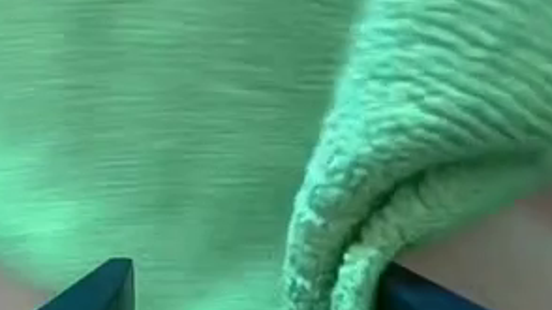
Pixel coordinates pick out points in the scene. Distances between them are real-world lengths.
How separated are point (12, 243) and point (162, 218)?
0.194 feet

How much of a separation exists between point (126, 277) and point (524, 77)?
2.77 inches

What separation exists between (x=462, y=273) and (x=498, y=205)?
15 mm

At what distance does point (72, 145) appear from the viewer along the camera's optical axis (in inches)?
6.25

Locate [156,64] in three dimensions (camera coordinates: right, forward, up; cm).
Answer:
(-2.8, 14.1, 2.1)

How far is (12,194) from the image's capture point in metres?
0.173

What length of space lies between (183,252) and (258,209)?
2.4 centimetres

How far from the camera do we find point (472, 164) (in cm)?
10.9

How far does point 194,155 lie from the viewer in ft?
0.463

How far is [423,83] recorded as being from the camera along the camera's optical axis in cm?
10.6

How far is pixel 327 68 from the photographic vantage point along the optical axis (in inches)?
4.95

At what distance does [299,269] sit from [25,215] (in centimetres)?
9.5

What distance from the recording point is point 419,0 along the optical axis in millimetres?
107

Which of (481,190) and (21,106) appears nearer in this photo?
(481,190)

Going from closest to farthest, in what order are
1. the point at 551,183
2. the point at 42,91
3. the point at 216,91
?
the point at 551,183
the point at 216,91
the point at 42,91

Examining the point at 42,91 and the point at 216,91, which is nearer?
the point at 216,91

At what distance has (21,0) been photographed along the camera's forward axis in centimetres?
15.8

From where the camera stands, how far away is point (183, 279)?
14.9cm

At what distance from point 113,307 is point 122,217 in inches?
2.93

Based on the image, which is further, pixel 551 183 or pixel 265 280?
pixel 265 280

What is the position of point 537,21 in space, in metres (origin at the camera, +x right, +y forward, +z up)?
(0.040, 0.102, 0.021)

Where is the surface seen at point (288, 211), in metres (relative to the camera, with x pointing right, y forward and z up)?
(0.002, 0.134, -0.012)

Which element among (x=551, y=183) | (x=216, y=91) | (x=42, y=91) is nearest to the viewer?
(x=551, y=183)
